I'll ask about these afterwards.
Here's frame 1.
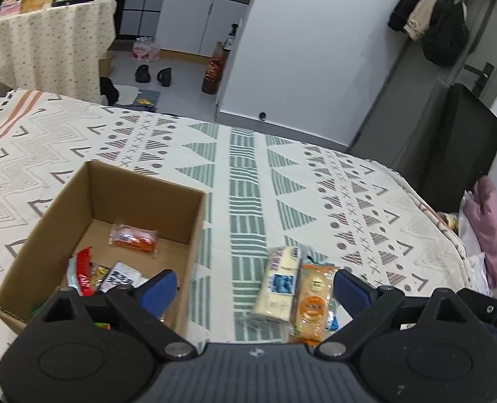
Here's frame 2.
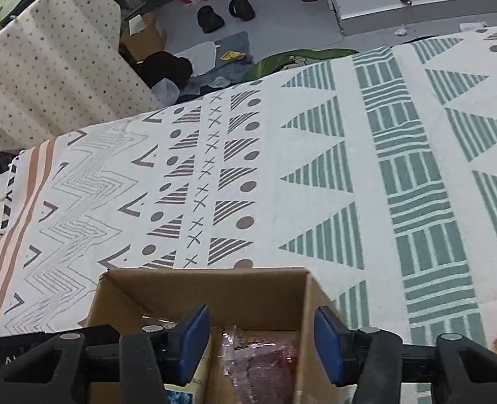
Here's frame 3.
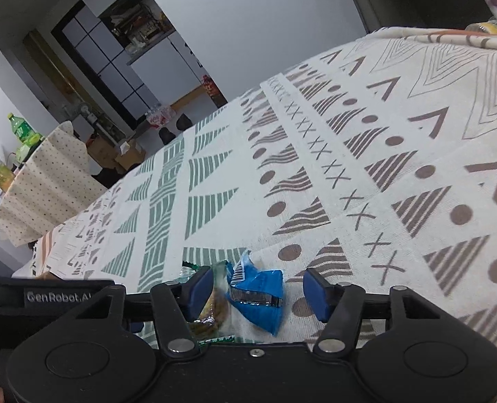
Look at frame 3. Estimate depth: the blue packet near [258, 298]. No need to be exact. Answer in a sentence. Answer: The range from the camera to the blue packet near [258, 298] is 148 mm.
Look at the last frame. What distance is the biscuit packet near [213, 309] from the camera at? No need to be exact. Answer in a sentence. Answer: Measured from the camera, the biscuit packet near [213, 309] is 183 mm away.
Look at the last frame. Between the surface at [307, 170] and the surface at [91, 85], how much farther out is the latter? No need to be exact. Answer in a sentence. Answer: Behind the surface at [307, 170], at a greater camera distance, sits the surface at [91, 85], by 2391 mm.
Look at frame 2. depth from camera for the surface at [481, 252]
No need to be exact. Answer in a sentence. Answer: Looking through the camera, the surface at [481, 252] is about 255 mm away.
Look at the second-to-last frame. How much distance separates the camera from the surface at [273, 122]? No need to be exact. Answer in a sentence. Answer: The surface at [273, 122] appears at a camera distance of 453 mm.
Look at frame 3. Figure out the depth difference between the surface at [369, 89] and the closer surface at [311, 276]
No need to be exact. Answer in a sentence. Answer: Relative to the camera, the surface at [369, 89] is deeper than the surface at [311, 276] by 141 mm.
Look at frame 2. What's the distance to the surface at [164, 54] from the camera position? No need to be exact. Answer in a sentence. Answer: The camera sees the surface at [164, 54] at a depth of 1512 mm.
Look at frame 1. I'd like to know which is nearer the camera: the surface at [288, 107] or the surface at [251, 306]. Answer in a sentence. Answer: Between the surface at [288, 107] and the surface at [251, 306], the one that comes first in depth is the surface at [251, 306].
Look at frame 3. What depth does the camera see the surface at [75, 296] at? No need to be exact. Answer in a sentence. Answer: The surface at [75, 296] lies at roughly 95 mm from the camera.
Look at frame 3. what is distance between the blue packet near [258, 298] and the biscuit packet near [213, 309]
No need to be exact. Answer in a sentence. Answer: The biscuit packet near [213, 309] lies at a distance from the blue packet near [258, 298] of about 54 mm.
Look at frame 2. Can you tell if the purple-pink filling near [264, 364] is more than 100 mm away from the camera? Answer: yes
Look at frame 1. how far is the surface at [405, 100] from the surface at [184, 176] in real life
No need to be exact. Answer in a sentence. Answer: As the crow flies, the surface at [184, 176] to the surface at [405, 100] is 1360 mm.
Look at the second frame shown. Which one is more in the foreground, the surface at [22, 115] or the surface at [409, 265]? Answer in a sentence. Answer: Checking the surface at [22, 115] against the surface at [409, 265], the one with less depth is the surface at [409, 265].
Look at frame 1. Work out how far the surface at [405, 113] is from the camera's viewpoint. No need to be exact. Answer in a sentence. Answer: Looking through the camera, the surface at [405, 113] is about 1211 mm away.
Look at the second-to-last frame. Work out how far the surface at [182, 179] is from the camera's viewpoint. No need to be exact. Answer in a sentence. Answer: Along the camera's viewing axis, the surface at [182, 179] is 471 mm out.
